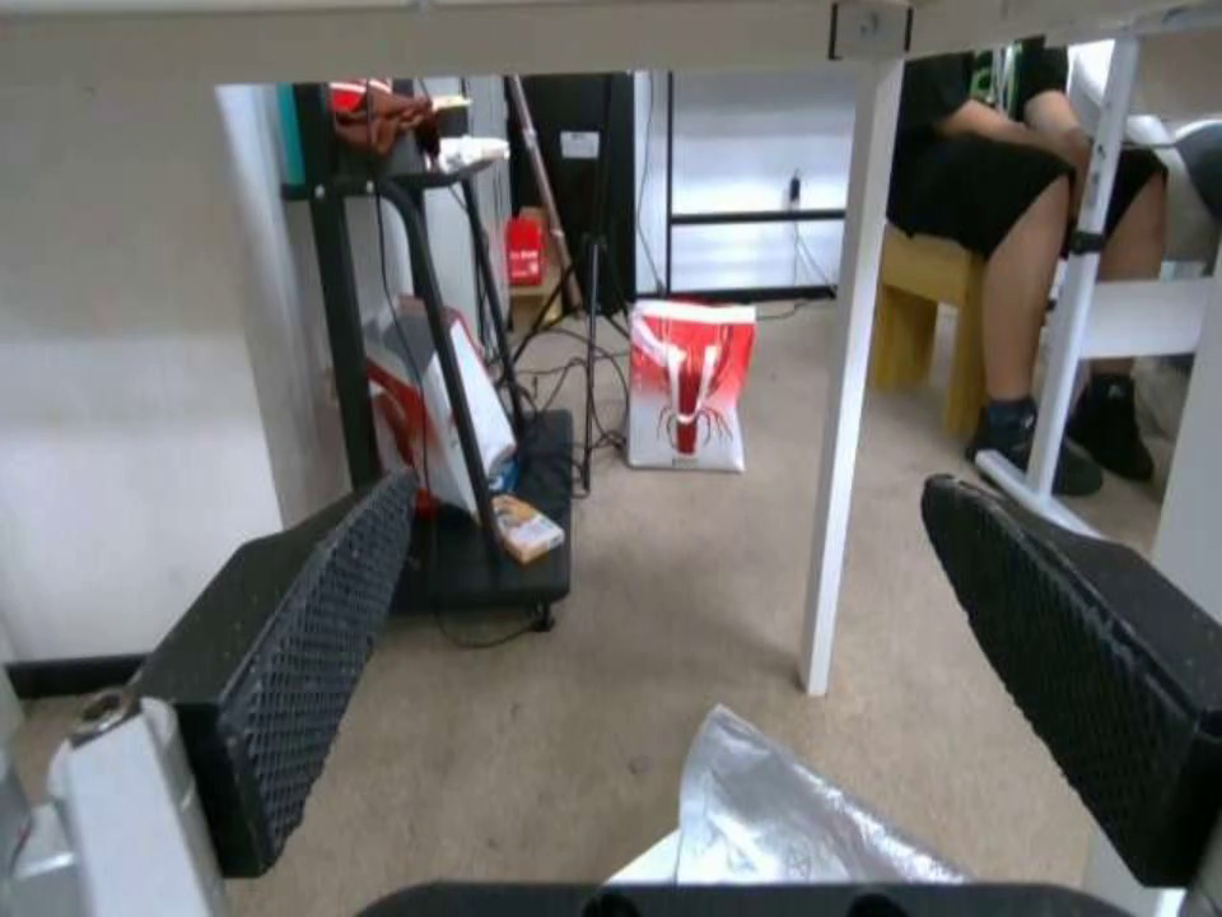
For a two-finger grasp, how wide is the bag at <689, 348> in feet? Number only.
Answer: 0.9
Could you estimate how far the bag at <689, 348> is from the camera in feet? Number only.
Answer: 5.0
